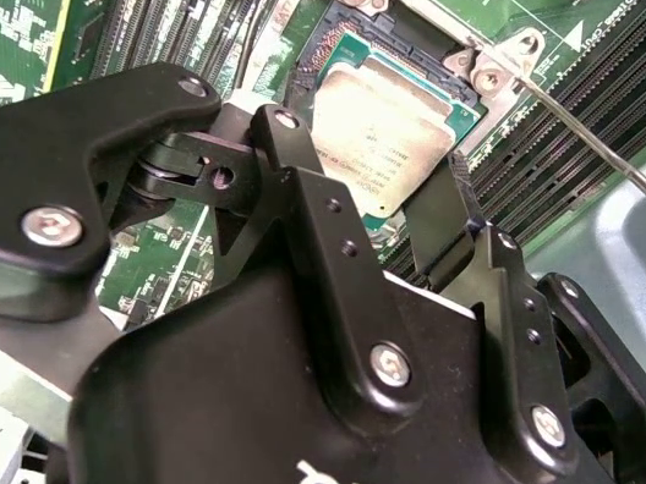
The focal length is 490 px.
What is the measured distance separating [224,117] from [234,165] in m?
0.015

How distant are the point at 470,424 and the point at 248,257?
0.171 feet

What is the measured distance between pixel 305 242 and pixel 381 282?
14 mm

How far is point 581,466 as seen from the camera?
3.18 inches

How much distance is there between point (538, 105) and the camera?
14.6 cm

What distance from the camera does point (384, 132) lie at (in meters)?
0.144

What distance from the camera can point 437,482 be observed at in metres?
0.065

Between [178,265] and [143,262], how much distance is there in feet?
0.047

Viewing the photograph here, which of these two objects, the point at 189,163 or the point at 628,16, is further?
the point at 628,16

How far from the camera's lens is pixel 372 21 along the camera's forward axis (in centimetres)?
13.1

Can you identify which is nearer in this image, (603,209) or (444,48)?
(444,48)

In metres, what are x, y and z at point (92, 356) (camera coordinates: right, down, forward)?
(-0.030, 0.015, 0.065)

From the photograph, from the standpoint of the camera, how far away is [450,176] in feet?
0.477

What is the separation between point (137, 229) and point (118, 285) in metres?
0.038

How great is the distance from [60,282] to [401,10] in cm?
11.1

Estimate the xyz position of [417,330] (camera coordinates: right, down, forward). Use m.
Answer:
(0.017, 0.016, 0.087)

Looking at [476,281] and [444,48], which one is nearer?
[476,281]

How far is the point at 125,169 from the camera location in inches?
3.63

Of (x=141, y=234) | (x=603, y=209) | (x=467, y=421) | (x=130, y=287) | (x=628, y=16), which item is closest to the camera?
(x=467, y=421)

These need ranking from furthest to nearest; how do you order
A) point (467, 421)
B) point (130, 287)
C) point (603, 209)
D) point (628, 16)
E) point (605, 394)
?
point (130, 287), point (603, 209), point (628, 16), point (605, 394), point (467, 421)

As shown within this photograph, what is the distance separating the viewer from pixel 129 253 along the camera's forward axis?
202 mm

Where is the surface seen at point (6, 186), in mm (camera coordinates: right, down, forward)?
(-41, -7, 63)

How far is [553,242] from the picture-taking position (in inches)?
7.18
